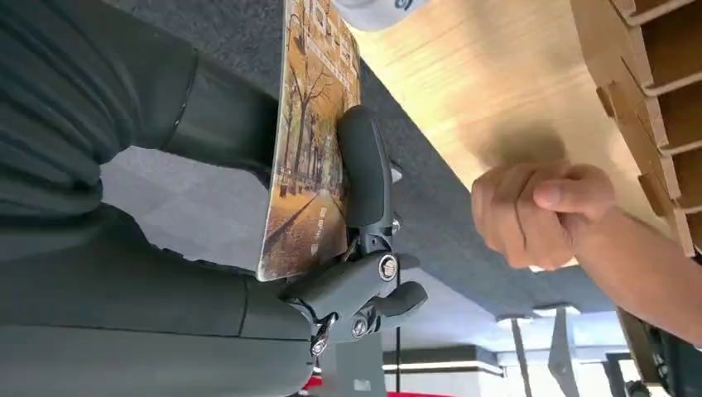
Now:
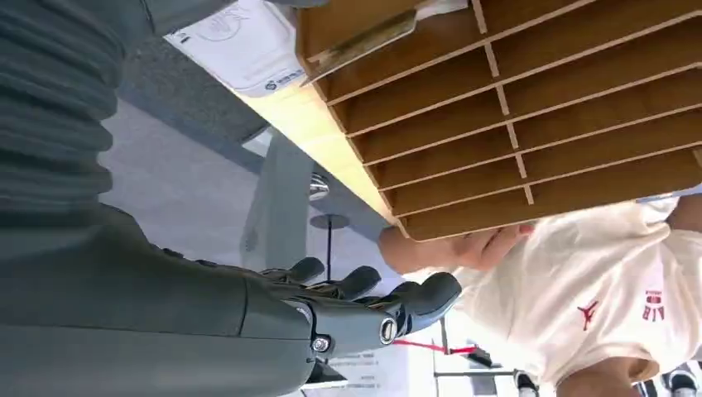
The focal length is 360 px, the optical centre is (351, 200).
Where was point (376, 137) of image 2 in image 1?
[664, 37]
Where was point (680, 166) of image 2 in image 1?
out of view
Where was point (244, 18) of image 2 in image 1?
out of view
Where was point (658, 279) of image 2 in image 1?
out of view
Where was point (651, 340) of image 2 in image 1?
out of view
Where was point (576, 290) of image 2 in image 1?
out of view
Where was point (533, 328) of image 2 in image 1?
out of view
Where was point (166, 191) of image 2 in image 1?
[235, 229]
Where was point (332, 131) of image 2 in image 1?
[478, 103]
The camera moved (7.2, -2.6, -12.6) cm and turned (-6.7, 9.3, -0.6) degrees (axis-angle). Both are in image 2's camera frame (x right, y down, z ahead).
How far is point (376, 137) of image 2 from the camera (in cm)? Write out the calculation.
Match in image 1: (664, 37)
Lens distortion: small
Without the rotation = (664, 37) rotated by (6.7, -9.3, 0.6) degrees = (589, 9)
Disparity in x = 589 - 376 = 213 px
Pixels from centre = 589 - 351 = 238 px
Depth = (focal length * move right - pixels from centre * move ahead) / disparity = (360 * 7.2 - 238 * (-12.6)) / 213 = (2592 - (-2998.8)) / 213 = 5590.8 / 213 = 26.2 cm
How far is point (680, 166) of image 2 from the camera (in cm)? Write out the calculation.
Match in image 1: out of view, so can't triangulate
Depth by eye ~ 22.5 cm
